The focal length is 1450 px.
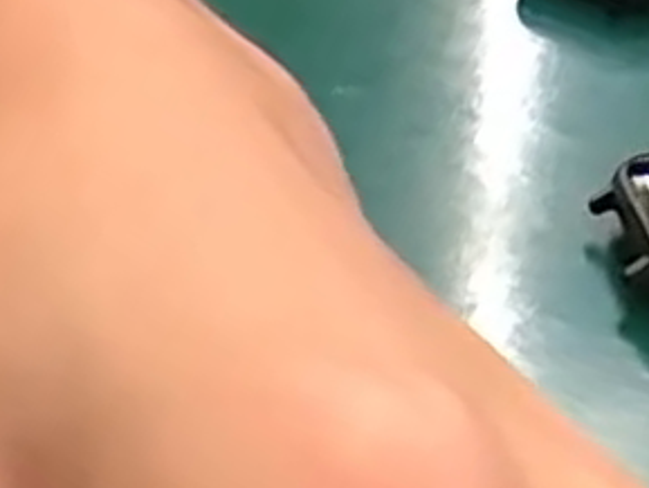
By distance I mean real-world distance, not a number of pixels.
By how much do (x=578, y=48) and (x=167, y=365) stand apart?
0.776 ft

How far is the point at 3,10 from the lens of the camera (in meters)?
0.18

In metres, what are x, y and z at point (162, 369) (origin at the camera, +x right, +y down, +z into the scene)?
(-0.012, 0.009, 0.108)

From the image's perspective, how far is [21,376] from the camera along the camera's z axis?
0.12 m

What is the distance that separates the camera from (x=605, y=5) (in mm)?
327

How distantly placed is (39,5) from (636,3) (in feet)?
0.58

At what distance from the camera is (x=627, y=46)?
32.2 centimetres

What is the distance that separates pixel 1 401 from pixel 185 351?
20 millimetres

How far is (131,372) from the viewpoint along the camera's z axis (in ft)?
0.36

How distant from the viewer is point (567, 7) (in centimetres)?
33.3

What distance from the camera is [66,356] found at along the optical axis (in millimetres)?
116

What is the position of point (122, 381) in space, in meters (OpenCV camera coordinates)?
(-0.016, 0.011, 0.111)

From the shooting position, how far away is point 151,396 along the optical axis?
4.24 inches

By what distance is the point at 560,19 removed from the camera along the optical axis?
33.3 centimetres

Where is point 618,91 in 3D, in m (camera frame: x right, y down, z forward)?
(0.066, -0.034, 0.327)
